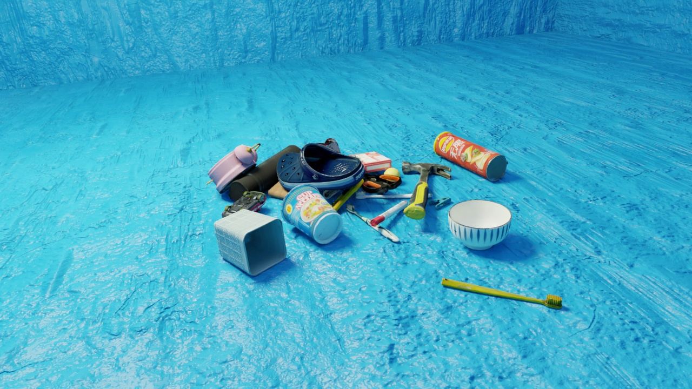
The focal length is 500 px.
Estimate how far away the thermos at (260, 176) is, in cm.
126.8
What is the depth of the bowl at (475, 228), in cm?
95.3
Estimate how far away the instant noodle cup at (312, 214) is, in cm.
101.7
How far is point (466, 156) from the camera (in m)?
1.252
